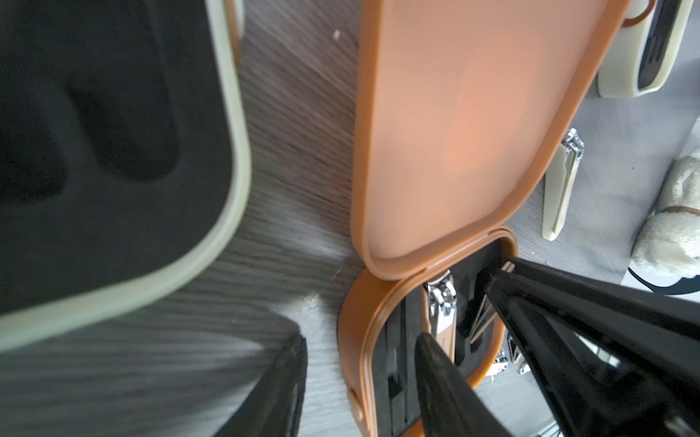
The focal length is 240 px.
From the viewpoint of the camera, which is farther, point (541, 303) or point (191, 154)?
point (541, 303)

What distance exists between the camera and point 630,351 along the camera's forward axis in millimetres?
86

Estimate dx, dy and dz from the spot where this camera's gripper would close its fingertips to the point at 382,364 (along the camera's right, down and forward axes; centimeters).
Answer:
(1.2, 0.9, 0.6)

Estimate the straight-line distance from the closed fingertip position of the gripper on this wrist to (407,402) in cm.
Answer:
5.3

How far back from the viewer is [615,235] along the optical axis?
376mm

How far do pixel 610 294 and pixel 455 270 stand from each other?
58 mm

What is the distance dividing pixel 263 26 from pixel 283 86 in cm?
1.4

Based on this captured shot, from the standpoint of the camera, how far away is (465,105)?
73mm

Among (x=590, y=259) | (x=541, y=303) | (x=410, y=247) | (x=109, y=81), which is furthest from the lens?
(x=590, y=259)

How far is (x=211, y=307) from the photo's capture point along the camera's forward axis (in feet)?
0.243

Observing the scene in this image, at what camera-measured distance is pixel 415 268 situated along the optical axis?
0.086 m

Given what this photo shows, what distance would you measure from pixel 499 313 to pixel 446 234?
0.061 meters

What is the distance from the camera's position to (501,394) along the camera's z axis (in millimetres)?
261

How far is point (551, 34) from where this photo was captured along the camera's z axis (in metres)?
0.080

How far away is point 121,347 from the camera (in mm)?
64

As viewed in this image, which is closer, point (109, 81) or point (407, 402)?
point (109, 81)

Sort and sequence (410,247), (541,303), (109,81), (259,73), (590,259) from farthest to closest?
(590,259), (541,303), (410,247), (259,73), (109,81)

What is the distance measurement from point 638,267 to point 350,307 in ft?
2.575

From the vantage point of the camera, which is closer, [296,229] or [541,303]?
[296,229]

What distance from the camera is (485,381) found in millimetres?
223

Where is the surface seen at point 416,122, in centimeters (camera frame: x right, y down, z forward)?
(1.7, -2.2, 6.6)

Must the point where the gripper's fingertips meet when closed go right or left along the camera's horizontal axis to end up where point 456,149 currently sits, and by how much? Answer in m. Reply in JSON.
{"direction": "right", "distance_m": 0.033}

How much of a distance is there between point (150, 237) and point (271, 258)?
3.5cm

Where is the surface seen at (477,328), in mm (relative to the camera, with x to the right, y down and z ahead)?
(71, 63, 141)

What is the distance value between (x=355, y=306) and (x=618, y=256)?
58.9cm

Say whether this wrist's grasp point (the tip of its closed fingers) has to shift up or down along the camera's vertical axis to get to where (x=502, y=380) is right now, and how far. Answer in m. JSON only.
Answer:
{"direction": "down", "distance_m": 0.111}

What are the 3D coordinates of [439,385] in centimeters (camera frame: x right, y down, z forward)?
(2.4, 4.6, 6.9)
